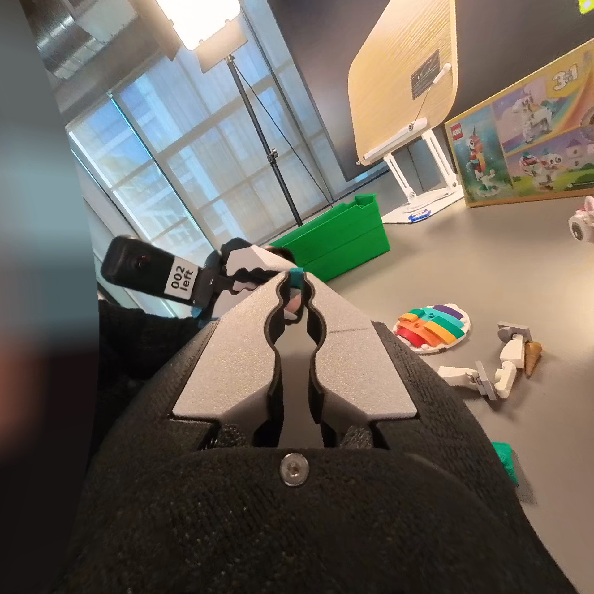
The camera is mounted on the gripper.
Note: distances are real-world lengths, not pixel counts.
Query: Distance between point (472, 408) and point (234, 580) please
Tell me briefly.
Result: The distance is about 159 mm.
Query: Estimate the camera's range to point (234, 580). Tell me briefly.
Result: I'd say 38 mm.
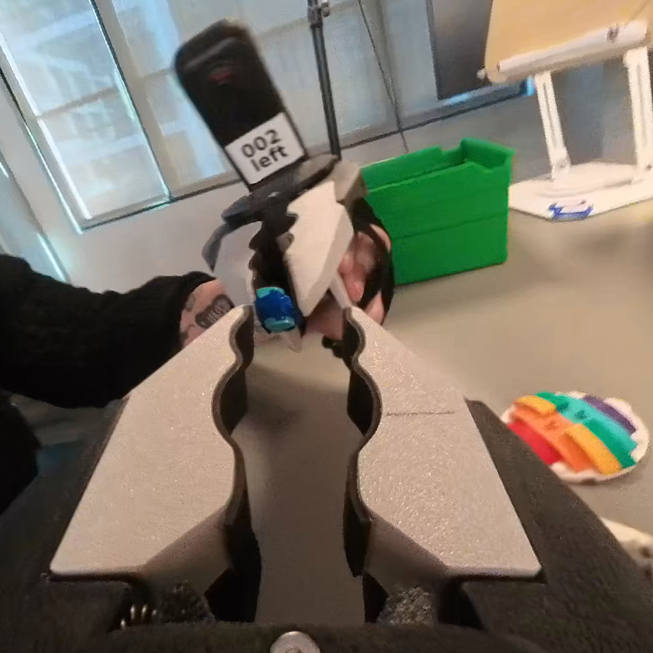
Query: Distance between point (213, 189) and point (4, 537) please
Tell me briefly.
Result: The distance is about 3014 mm.
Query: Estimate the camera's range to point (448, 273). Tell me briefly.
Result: I'd say 466 mm.
